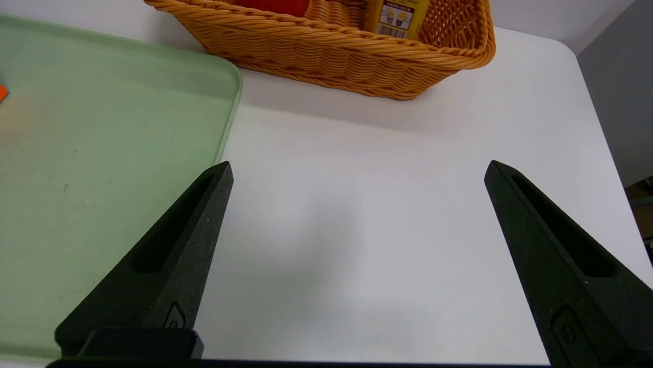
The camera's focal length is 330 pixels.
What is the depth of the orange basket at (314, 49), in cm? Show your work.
Physical span ≈ 26.1 cm
Edge pixels: (206, 50), (495, 50)
Apparent span = 495 − 206 = 289 px
Depth = focal length × physical span ÷ apparent span = 330 × 26.1 ÷ 289 = 29.8 cm
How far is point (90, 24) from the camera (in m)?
0.332
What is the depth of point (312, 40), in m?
0.257
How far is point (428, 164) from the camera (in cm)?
31.6
